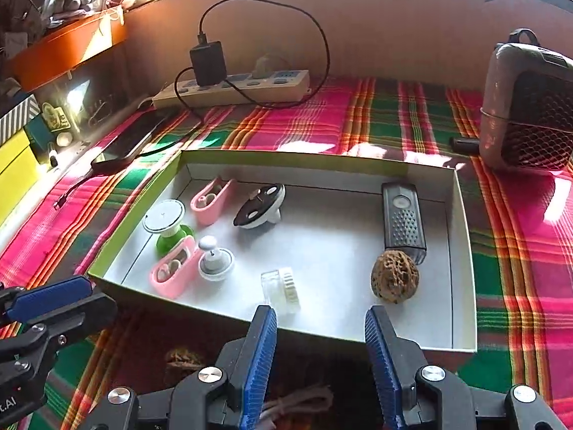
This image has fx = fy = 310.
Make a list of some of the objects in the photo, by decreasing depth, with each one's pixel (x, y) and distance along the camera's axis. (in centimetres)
white power strip: [292, 86], 38.9 cm
black smartphone: [118, 155], 32.3 cm
pink plastic toy: [207, 204], 25.1 cm
shallow white box: [329, 232], 23.0 cm
black and white top: [263, 206], 22.5 cm
gray remote control: [403, 232], 19.5 cm
white spinning top: [216, 264], 19.5 cm
pink plastic toy: [170, 277], 19.5 cm
clear plastic cap: [279, 286], 17.1 cm

